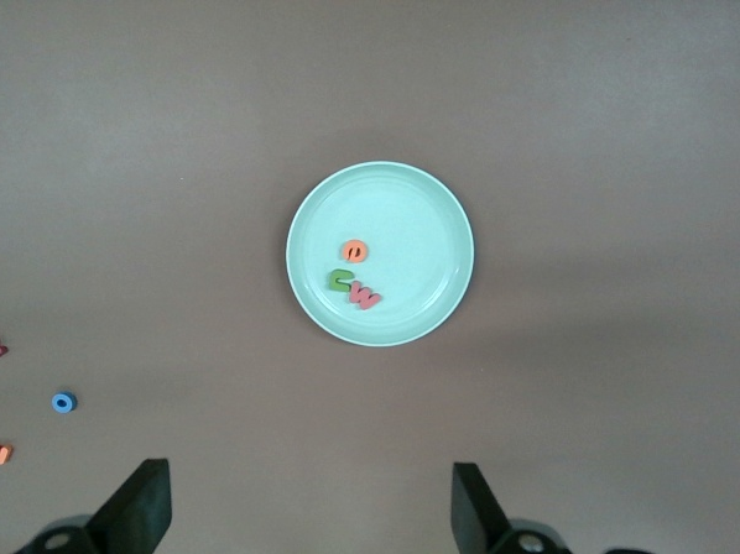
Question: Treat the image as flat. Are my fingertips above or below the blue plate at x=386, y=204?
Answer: below

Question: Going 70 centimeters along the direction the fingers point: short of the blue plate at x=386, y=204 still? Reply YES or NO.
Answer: NO

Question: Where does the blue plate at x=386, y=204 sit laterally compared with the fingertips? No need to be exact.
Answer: 0.06 meters right

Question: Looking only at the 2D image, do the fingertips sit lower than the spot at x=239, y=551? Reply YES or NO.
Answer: NO

